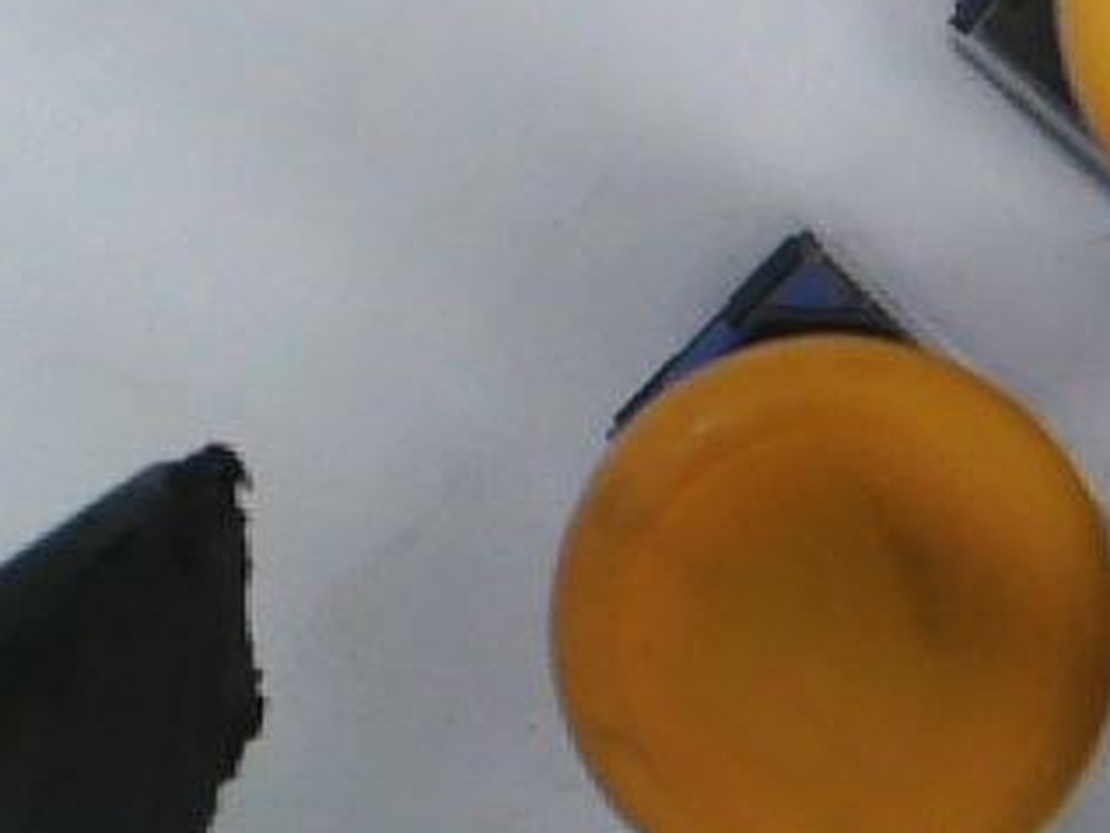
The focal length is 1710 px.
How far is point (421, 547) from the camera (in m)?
0.188
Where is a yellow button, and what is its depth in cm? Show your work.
Pixel: (838, 624)
Edges: (614, 432), (1051, 814)
Size in the image = √((1051 - 614)² + (814 - 432)²) = 580 px
Physical size ≈ 3.8 cm
Depth = focal length × physical size / size in the image = 1710 × 3.8 / 580 = 11.2 cm
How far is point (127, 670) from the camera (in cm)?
9.6
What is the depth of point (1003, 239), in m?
0.187
